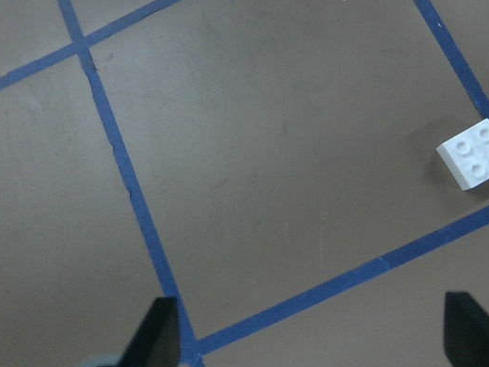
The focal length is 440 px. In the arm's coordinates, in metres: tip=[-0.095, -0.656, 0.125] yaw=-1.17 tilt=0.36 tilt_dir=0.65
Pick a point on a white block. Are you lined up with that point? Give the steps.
White block: pixel (476, 154)
Spot straight below the gripper: (315, 283)
Gap right in the image ~ 0.099 m
Gap up in the image ~ 0.073 m
Image right, in the arm's axes = (cos(yaw), sin(yaw)) = (cos(-1.17), sin(-1.17)) = (0.390, -0.921)
Image up, in the arm's axes = (-sin(yaw), cos(yaw)) = (0.921, 0.390)
Move = gap right * image right + gap up * image up = 0.099 * (0.390, -0.921) + 0.073 * (0.921, 0.390) = (0.106, -0.063) m
Target = tip + move = (-0.095, -0.656) + (0.106, -0.063) = (0.011, -0.719) m
Distance to move = sqrt(0.106**2 + (-0.063)**2) = 0.123 m
Lined up (within 0.02 m)? 0.123 >= 0.02, so no
